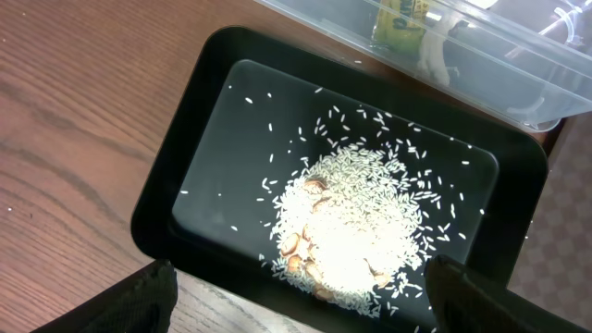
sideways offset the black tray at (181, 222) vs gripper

It comes to 10.1 cm left.

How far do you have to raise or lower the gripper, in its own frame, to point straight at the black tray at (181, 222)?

It's 8.6 cm down.

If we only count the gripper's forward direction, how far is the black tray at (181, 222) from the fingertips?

Close to 14.2 cm.

